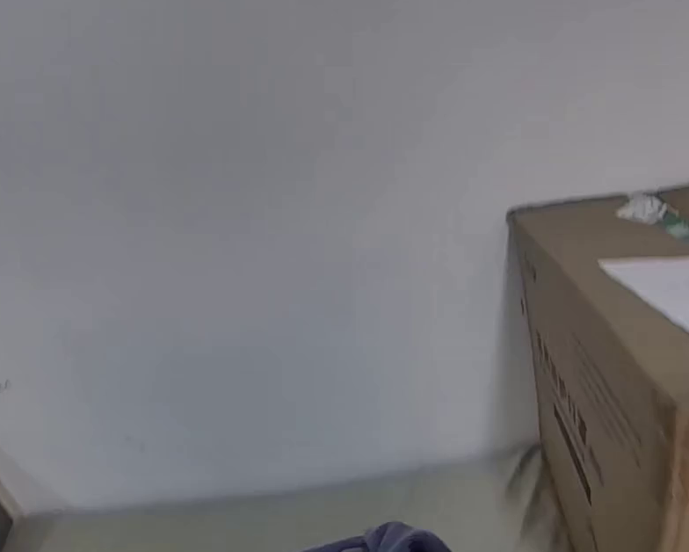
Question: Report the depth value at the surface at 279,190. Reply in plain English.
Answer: Seen from the camera, the surface at 279,190 lies at a depth of 34.6 in.

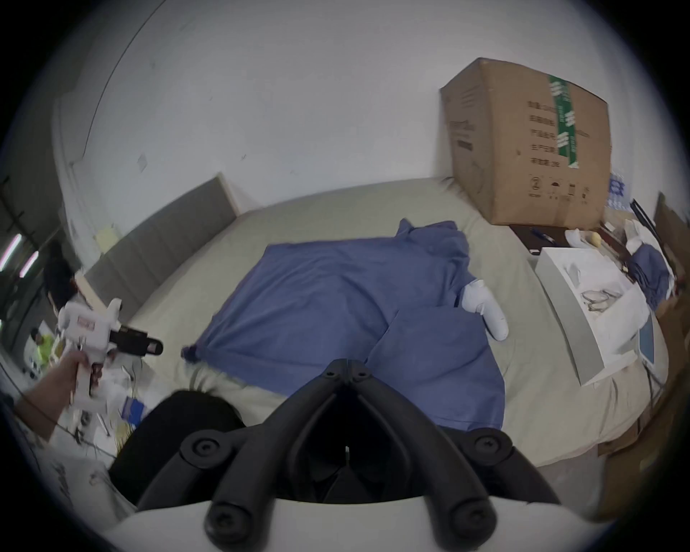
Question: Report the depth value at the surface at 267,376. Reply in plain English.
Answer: Seen from the camera, the surface at 267,376 lies at a depth of 12.6 in.

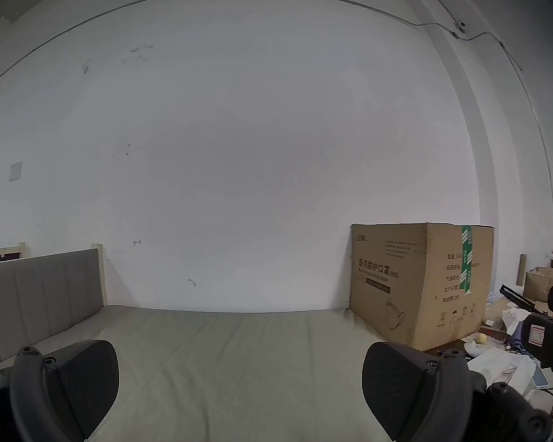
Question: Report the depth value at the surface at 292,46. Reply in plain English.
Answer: Seen from the camera, the surface at 292,46 lies at a depth of 50.1 in.

